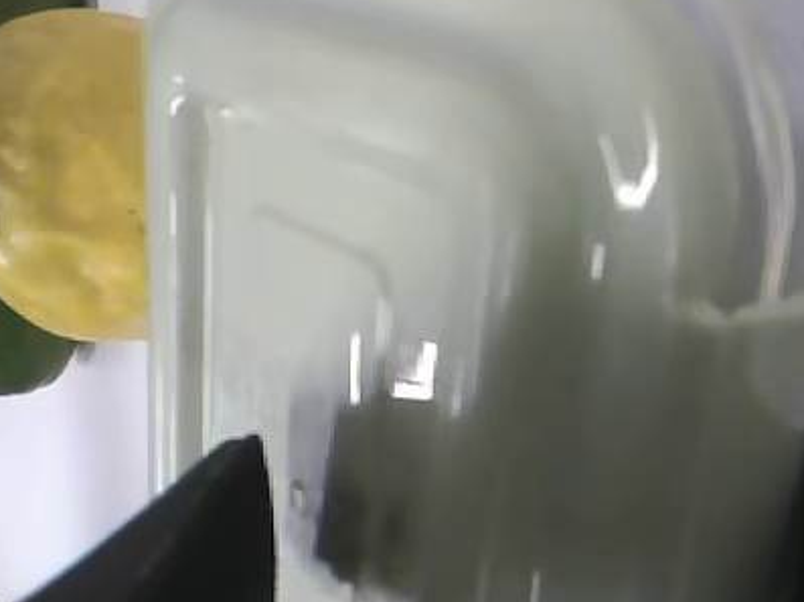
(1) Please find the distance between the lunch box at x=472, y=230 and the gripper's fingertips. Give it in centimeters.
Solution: Approx. 4.3 centimeters
